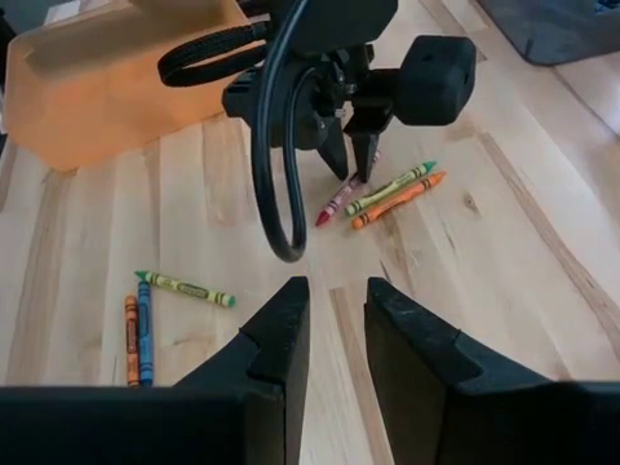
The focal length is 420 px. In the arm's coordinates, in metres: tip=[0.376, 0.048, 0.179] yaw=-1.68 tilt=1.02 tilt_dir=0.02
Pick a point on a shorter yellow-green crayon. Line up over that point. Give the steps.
Shorter yellow-green crayon: at (154, 278)
Going straight down, the gripper lands at: (382, 440)
Gap right in the picture: about -0.168 m
Gap up in the picture: about 0.119 m
Picture right, in the arm's axes = (cos(yaw), sin(yaw)) = (cos(-1.68), sin(-1.68)) = (-0.109, -0.994)
Picture up, in the arm's axes = (-sin(yaw), cos(yaw)) = (0.994, -0.109)
Move = gap right * picture right + gap up * picture up = -0.168 * (-0.109, -0.994) + 0.119 * (0.994, -0.109) = (0.137, 0.154) m
Goal = tip + move = (0.376, 0.048) + (0.137, 0.154) = (0.513, 0.202) m
Length of the move = sqrt(0.137^2 + 0.154^2) = 0.206 m
Lined up already (within 0.02 m)? 0.206 >= 0.02, so no
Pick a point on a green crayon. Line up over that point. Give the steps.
Green crayon: at (392, 187)
Going straight down, the gripper lands at: (382, 440)
Gap right in the picture: about 0.028 m
Gap up in the picture: about 0.188 m
Picture right, in the arm's axes = (cos(yaw), sin(yaw)) = (cos(-1.68), sin(-1.68)) = (-0.109, -0.994)
Picture up, in the arm's axes = (-sin(yaw), cos(yaw)) = (0.994, -0.109)
Move = gap right * picture right + gap up * picture up = 0.028 * (-0.109, -0.994) + 0.188 * (0.994, -0.109) = (0.184, -0.048) m
Goal = tip + move = (0.376, 0.048) + (0.184, -0.048) = (0.560, 0.000) m
Length of the move = sqrt(0.184^2 + (-0.048)^2) = 0.190 m
Lined up already (within 0.02 m)? 0.190 >= 0.02, so no
